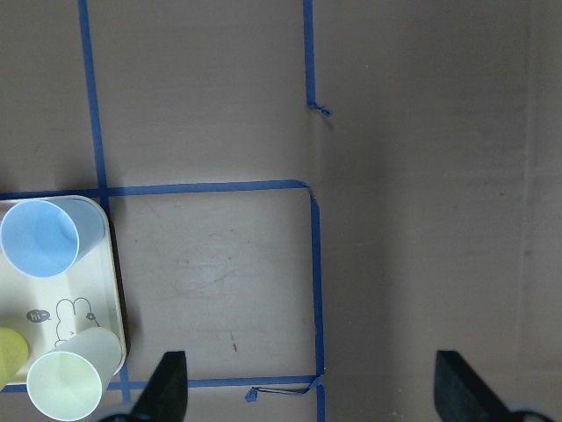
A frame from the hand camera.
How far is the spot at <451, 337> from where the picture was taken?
It's 49 cm away.
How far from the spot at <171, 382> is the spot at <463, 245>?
About 42 cm.
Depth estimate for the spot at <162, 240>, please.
It's about 47 cm away.
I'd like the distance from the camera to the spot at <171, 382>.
That's 12 cm.
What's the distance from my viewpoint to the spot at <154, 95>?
Around 45 cm.
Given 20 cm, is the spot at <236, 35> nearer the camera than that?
No
